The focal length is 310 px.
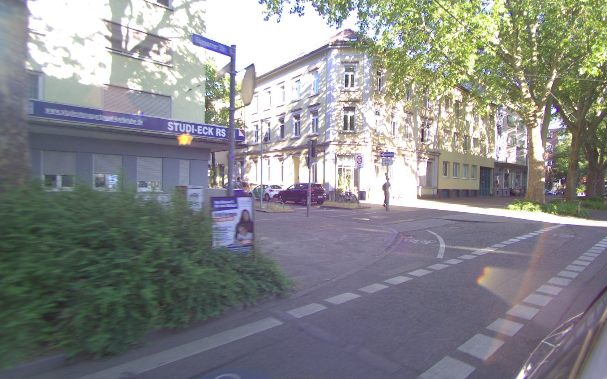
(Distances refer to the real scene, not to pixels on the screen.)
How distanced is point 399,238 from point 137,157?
1229 cm

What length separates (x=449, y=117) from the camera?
34817mm

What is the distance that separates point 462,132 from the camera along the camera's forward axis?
37.1 metres

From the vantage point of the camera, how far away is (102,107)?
1411 centimetres

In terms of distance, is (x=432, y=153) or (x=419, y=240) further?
(x=432, y=153)

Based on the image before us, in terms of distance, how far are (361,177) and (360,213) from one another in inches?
398

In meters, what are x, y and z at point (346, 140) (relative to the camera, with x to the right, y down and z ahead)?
(3.92, -3.59, 25.97)

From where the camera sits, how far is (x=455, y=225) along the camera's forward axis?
1269 centimetres

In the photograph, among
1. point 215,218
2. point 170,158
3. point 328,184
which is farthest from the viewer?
point 328,184

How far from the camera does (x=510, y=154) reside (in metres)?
50.0

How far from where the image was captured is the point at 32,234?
124 inches

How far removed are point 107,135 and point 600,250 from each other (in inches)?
663

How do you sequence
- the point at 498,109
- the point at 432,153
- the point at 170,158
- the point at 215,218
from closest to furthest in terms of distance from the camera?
the point at 215,218
the point at 170,158
the point at 432,153
the point at 498,109

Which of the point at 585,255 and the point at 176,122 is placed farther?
the point at 176,122

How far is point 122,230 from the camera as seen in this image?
11.6 ft

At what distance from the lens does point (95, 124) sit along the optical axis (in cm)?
1251

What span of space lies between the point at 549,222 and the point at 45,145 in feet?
69.8

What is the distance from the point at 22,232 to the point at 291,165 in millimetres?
27498

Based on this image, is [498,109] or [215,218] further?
[498,109]

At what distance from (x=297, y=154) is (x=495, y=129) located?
3128cm

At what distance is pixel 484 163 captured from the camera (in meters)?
41.6

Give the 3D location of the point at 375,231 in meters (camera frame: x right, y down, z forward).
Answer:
(2.44, 1.43, 10.13)

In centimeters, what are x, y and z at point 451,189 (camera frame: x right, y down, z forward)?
(1723, 42, 3558)
